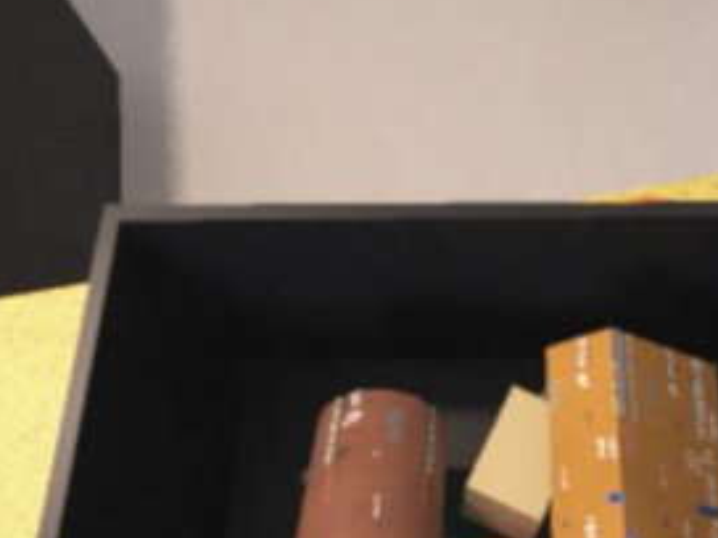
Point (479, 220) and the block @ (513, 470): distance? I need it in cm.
About 12.2 cm.
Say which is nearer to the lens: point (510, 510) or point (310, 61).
Point (510, 510).
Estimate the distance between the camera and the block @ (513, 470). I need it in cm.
About 40.7 cm.
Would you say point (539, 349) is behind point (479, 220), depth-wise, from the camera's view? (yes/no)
Yes.
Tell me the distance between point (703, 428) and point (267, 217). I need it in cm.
About 23.5 cm.
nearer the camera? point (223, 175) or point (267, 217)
Point (267, 217).
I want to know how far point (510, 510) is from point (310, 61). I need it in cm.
About 150.0 cm.
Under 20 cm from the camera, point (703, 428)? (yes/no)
No.
